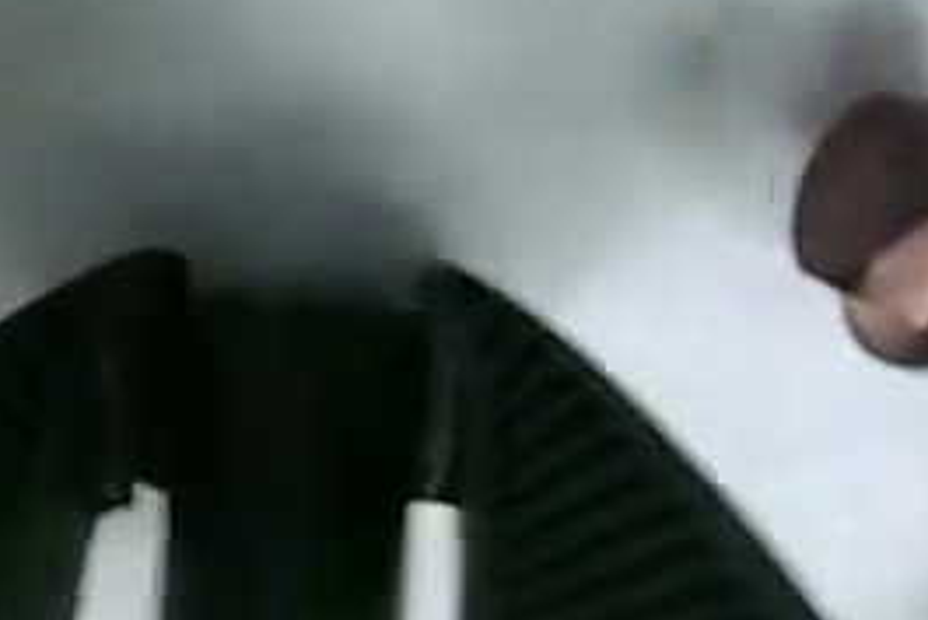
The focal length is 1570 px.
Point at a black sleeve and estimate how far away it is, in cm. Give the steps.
Pixel: (278, 597)
Edge pixels: (171, 542), (401, 565)
Apparent size = √((401 - 171)² + (565 - 542)²) = 231 px
Physical size ≈ 1.9 cm
Depth = focal length · physical size / apparent size = 1570 · 1.9 / 231 = 12.9 cm
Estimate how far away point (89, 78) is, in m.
0.131
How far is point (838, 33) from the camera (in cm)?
13.0
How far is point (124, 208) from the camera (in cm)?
13.7
